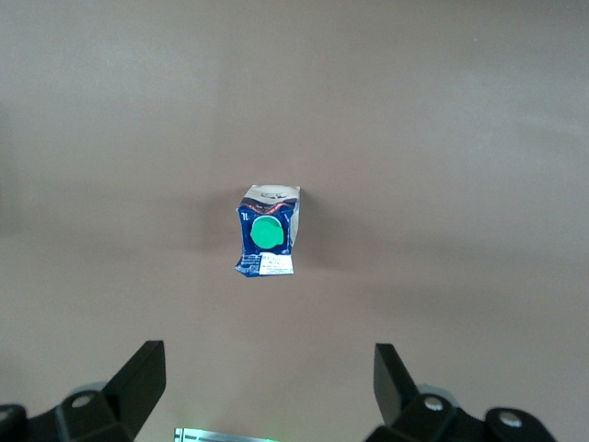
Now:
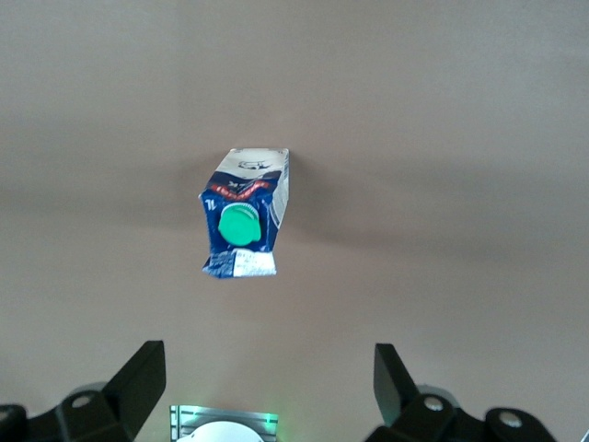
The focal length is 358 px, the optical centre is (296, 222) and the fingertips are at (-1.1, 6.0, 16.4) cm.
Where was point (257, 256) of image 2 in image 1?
[279, 258]
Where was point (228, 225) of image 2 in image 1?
[258, 231]
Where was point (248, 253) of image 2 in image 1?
[272, 256]
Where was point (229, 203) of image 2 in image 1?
[259, 215]
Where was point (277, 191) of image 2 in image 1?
[294, 211]
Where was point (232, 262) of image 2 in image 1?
[258, 264]
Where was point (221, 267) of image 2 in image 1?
[249, 267]
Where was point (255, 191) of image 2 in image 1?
[279, 208]
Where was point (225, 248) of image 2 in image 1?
[254, 251]
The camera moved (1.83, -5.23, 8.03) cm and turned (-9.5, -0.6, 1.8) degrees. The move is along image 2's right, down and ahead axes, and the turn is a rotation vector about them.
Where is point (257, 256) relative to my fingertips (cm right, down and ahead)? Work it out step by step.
Match in image 1: (279, 258)
Lens distortion: small
With the camera's turn undone = (279, 258) rotated by (9.5, 0.6, -1.8) degrees = (283, 199)
Disparity in y = 199 - 256 = -57 px
Pixels from centre = 199 - 222 = -23 px
Depth = (focal length × move down - pixels from centre × move ahead) / disparity = (358 × (-5.23) - (-23) × 8.03) / (-57) = (-1872.34 - (-184.69)) / (-57) = -1687.65 / (-57) = 29.6 cm
Right of the camera = (x - centre x) × depth / focal length = (257 - 296) × 29.6 / 358 = -3.2 cm
Down from the camera = (y - centre y) × depth / focal length = (256 - 222) × 29.6 / 358 = 2.8 cm
Offset = (right, down, depth) - fingertips = (-3.2, 2.8, 29.6) - (-1.1, 6.0, 16.4) = (-2.1, -3.2, 13.2) cm
If I closed now, would that point be between the fingertips? no
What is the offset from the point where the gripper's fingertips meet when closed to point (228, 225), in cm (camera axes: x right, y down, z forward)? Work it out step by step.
Match in image 1: (258, 231)
Lens distortion: small
With the camera's turn undone = (258, 231) rotated by (9.5, 0.6, -1.8) degrees = (261, 172)
Disparity in y = 172 - 225 = -53 px
Pixels from centre = 172 - 222 = -50 px
Depth = (focal length × move down - pixels from centre × move ahead) / disparity = (358 × (-5.23) - (-50) × 8.03) / (-53) = (-1872.34 - (-401.5)) / (-53) = -1470.84 / (-53) = 27.8 cm
Right of the camera = (x - centre x) × depth / focal length = (228 - 296) × 27.8 / 358 = -5.3 cm
Down from the camera = (y - centre y) × depth / focal length = (225 - 222) × 27.8 / 358 = 0.2 cm
Offset = (right, down, depth) - fingertips = (-5.3, 0.2, 27.8) - (-1.1, 6.0, 16.4) = (-4.2, -5.8, 11.4) cm
If I closed now, would that point be between the fingertips? no
